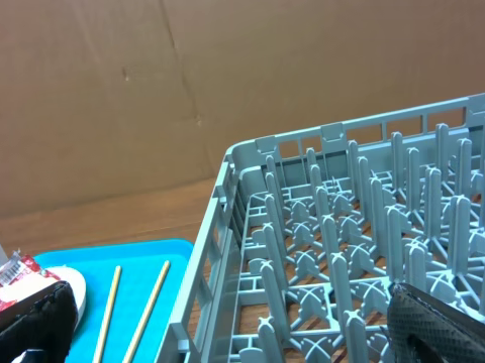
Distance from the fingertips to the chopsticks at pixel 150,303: 30 centimeters.
